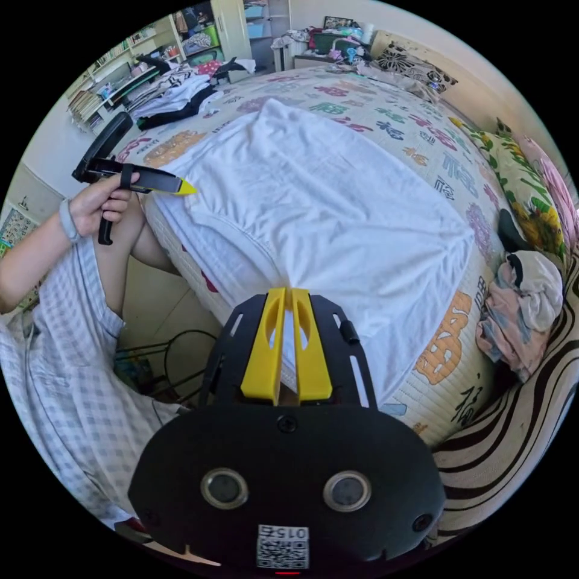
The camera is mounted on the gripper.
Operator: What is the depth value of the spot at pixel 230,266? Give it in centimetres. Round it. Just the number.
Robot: 21
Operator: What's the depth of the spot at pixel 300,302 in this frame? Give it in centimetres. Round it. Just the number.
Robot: 11
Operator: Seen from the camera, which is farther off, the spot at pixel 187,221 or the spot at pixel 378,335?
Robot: spot at pixel 187,221
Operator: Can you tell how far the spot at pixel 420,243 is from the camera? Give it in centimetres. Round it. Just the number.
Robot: 20
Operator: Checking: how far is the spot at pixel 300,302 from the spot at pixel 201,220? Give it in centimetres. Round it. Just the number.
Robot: 21
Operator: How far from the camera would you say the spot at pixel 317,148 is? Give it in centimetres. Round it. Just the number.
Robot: 23
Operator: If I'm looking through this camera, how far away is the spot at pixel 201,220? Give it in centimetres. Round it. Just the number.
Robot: 22
